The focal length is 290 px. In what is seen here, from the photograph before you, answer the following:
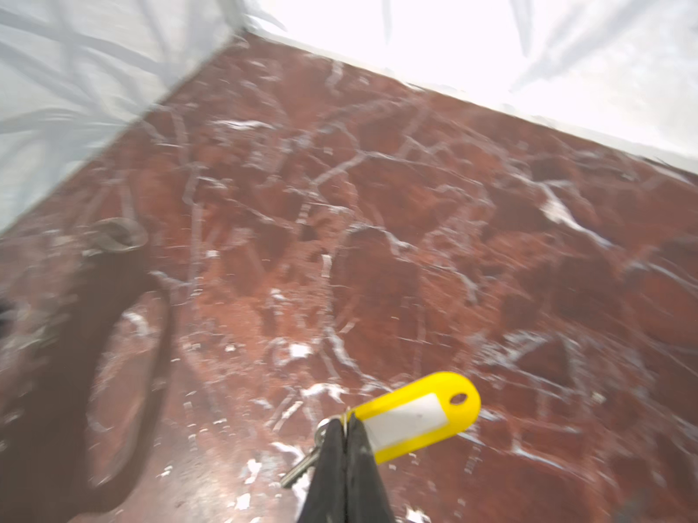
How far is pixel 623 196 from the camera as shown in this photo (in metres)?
0.305

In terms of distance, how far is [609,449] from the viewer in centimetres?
22.1

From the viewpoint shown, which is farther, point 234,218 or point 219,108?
point 219,108

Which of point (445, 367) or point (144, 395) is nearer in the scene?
point (445, 367)

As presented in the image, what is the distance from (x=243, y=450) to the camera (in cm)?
26.5

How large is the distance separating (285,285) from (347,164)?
17.4cm

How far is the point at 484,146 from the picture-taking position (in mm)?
365

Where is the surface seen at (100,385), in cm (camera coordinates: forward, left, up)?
(32.1, 27.9, -13.0)

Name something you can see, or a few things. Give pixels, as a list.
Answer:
- small silver key (300,469)

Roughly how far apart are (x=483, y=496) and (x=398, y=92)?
0.454 metres

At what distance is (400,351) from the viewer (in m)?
0.278

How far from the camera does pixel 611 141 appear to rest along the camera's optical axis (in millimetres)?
339

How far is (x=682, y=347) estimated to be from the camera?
24.1cm

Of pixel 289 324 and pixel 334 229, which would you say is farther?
pixel 334 229

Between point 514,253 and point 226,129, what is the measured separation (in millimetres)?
454

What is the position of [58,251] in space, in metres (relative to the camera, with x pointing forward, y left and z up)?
(0.431, 0.438, 0.014)

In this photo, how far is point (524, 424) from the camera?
9.32 inches

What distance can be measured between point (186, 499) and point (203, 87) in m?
0.601
